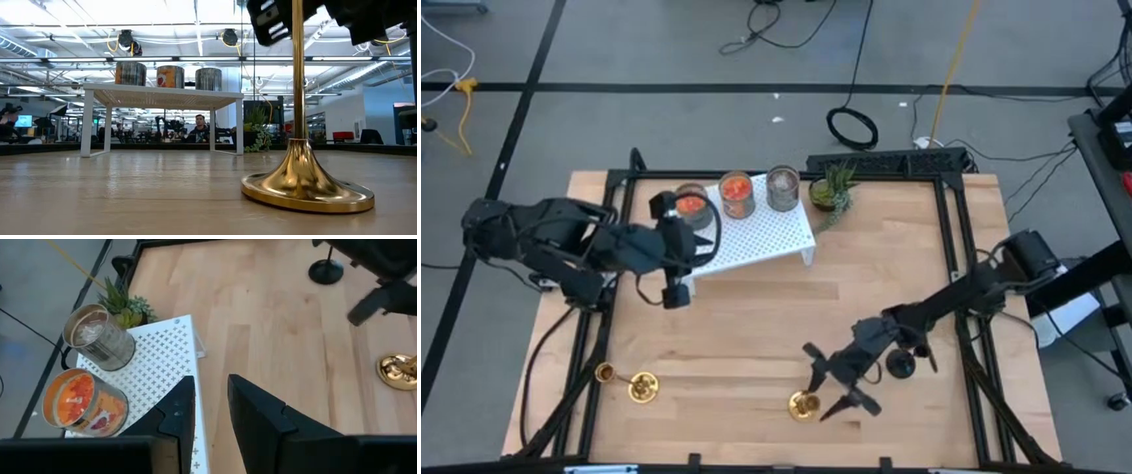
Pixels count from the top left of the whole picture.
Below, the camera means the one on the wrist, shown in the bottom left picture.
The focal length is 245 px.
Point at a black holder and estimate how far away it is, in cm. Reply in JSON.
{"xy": [326, 272], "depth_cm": 53.4}
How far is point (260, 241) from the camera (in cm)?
64.7
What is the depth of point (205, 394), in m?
0.487
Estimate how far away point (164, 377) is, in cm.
37.5
